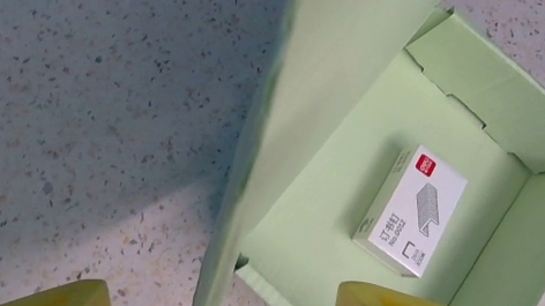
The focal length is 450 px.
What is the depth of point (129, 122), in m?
0.205
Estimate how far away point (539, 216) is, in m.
0.214
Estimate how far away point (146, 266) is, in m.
0.193
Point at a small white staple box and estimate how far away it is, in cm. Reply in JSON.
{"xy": [404, 223], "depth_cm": 20.1}
